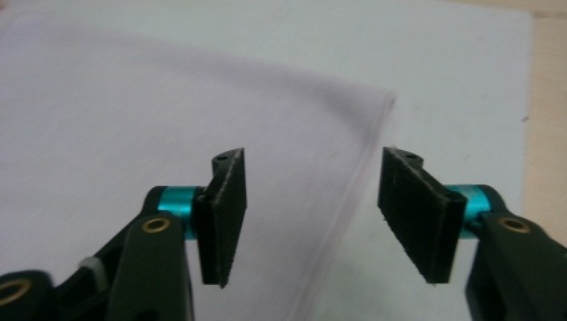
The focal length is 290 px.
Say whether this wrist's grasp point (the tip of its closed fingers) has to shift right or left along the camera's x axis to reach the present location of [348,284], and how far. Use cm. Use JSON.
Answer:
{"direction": "right", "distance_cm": 2.1}

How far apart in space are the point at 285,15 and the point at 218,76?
3.81 inches

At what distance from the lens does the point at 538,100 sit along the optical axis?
19.8 centimetres

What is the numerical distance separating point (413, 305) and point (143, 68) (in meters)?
0.258

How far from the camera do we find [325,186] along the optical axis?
0.541 feet

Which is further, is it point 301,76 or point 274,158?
point 301,76

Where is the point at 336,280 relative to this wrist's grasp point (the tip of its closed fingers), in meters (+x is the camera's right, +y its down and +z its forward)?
(0.016, 0.050, 0.024)

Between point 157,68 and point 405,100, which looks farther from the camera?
point 157,68

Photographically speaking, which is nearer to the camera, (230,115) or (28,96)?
(230,115)

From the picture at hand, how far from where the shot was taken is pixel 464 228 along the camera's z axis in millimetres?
73

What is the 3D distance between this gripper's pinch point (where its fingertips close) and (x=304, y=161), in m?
0.064

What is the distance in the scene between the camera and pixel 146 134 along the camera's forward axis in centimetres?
20.3

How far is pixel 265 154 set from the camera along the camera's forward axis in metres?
0.182

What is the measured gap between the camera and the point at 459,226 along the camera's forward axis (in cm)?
7.0

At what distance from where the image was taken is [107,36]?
11.28 inches

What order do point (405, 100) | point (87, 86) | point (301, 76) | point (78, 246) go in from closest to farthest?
point (78, 246) < point (405, 100) < point (301, 76) < point (87, 86)

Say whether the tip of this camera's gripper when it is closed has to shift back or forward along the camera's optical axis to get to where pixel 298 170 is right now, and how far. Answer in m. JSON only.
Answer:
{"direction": "forward", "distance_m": 0.060}

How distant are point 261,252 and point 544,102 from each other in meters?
0.215

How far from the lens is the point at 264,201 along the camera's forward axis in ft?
0.537

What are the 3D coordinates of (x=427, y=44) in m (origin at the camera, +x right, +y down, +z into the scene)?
(0.113, -0.090, 0.226)

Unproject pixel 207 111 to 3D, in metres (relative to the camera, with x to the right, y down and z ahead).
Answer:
(-0.054, -0.035, 0.209)

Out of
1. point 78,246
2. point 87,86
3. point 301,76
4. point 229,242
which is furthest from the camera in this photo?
point 87,86

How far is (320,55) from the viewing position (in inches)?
9.14

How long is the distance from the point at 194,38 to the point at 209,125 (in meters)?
0.114

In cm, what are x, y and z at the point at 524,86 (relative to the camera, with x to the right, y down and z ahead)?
(16.1, -4.9, 19.2)

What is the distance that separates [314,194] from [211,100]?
108 millimetres

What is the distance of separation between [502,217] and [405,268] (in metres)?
0.077
